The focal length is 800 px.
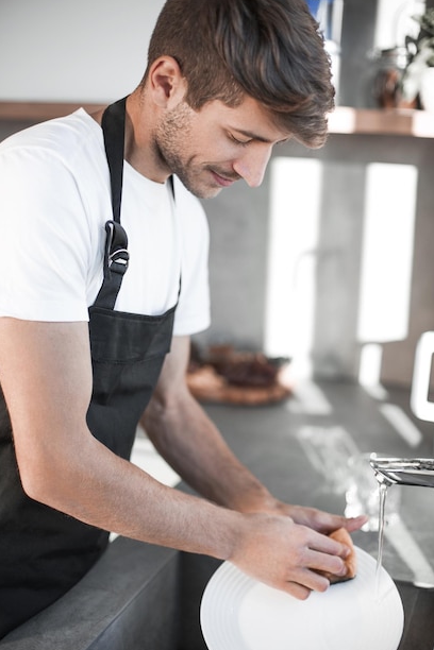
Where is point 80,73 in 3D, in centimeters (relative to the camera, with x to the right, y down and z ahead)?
(-40, -73, 235)

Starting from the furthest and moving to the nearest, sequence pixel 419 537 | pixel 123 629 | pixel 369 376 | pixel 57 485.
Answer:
1. pixel 369 376
2. pixel 419 537
3. pixel 123 629
4. pixel 57 485

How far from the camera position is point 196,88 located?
107 cm

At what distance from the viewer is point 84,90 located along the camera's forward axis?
2354 millimetres

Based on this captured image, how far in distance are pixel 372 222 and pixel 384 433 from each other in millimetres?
749

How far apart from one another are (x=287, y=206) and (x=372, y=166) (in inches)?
12.1

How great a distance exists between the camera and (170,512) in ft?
3.59

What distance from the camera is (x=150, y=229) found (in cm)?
125

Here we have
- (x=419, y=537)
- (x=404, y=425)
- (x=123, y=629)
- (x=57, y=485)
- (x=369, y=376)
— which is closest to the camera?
(x=57, y=485)

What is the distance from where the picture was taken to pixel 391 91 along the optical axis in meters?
2.17

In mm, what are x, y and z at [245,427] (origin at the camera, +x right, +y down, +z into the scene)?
(80, 290, 2271)

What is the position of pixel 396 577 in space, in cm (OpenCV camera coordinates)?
(29, 41, 132)

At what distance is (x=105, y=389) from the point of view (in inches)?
47.4

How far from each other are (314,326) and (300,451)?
2.60 ft

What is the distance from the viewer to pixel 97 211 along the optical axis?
1094 millimetres

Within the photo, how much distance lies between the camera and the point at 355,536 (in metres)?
1.46

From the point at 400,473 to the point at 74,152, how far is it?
2.01 feet

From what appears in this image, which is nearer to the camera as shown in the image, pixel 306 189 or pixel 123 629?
pixel 123 629

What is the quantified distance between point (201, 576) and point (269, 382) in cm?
117

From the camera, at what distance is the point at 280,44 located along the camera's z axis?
3.35ft

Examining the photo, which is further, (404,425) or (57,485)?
(404,425)

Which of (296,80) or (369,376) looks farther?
(369,376)

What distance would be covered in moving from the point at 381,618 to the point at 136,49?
68.2 inches
